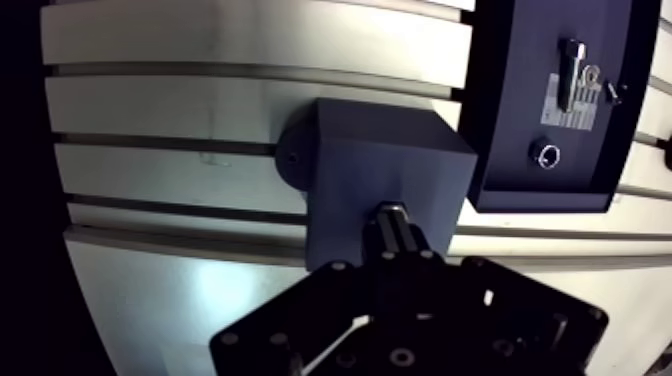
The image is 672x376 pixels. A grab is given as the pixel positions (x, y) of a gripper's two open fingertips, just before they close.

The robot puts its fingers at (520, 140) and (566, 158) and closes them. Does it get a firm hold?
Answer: Yes

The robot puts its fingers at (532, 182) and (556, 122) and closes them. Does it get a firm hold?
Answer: No

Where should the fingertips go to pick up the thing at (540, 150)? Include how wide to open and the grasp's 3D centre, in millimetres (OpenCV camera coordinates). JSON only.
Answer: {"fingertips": [[513, 137], [569, 168]], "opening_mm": 61, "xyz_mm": [154, -27, 233]}

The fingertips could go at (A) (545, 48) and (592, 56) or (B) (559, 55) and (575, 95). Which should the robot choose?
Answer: A

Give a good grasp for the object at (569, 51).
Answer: [[550, 73], [584, 78]]

